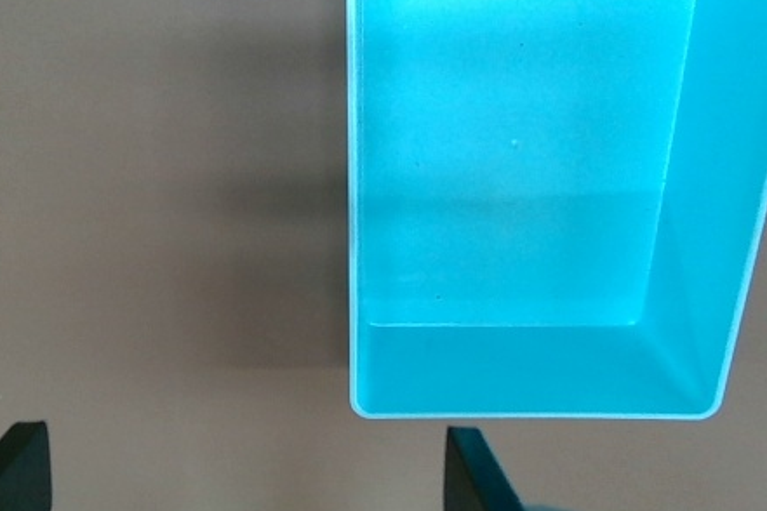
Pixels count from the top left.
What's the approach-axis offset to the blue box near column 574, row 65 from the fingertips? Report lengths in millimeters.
313 millimeters
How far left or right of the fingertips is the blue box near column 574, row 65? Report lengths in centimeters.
20.5 centimeters to the right
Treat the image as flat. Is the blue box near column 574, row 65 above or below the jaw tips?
above
